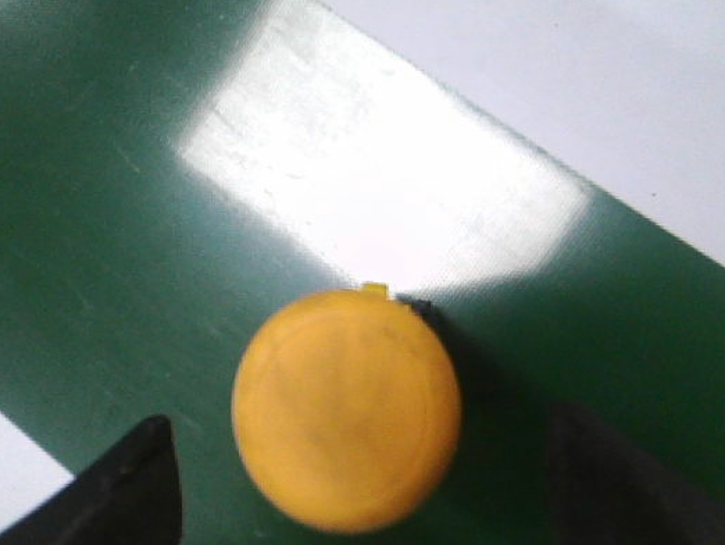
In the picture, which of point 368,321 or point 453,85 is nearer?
point 368,321

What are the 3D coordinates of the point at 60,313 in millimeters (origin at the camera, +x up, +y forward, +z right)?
(-12, 195, -86)

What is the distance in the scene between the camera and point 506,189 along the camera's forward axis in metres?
0.179

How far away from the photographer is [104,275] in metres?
0.194

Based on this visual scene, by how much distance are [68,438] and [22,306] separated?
4.0 cm

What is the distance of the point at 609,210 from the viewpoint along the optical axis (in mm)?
175

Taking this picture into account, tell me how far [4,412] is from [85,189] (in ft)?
0.220

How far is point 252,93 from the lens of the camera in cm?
19.2

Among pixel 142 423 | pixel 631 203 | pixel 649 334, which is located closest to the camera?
pixel 142 423

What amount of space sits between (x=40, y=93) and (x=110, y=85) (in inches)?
0.85

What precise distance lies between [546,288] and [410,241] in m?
0.037

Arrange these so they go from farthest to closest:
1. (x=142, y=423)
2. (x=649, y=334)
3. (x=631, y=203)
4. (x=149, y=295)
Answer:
1. (x=631, y=203)
2. (x=149, y=295)
3. (x=649, y=334)
4. (x=142, y=423)

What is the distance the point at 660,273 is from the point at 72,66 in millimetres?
172

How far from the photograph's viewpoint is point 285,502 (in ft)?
0.388

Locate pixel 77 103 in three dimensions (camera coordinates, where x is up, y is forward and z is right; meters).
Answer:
(0.049, 0.200, -0.083)

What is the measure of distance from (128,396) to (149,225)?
4.8 cm

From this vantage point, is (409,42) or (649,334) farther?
(409,42)

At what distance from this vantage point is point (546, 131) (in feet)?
0.821

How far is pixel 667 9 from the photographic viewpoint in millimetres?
250

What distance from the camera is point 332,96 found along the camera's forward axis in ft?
0.618

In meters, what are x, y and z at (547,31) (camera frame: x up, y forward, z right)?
(0.089, 0.255, 0.068)

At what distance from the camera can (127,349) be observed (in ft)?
0.628

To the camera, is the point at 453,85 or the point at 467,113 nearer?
the point at 467,113
